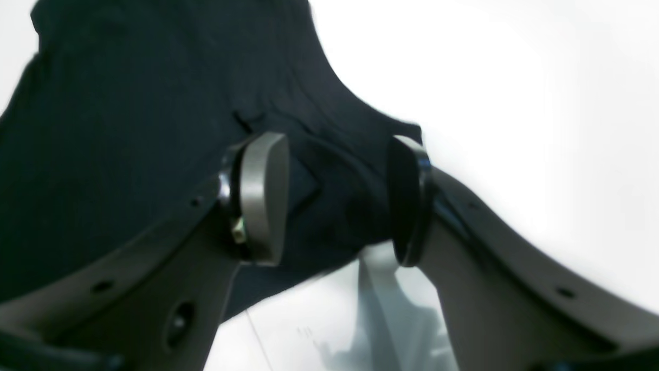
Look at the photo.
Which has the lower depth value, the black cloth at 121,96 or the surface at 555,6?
surface at 555,6
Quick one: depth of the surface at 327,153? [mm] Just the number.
216
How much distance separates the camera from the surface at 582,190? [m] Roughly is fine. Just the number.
0.17
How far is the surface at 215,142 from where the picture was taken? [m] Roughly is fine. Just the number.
0.25
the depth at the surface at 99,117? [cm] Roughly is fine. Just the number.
27
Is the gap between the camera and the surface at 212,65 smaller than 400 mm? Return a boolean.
True
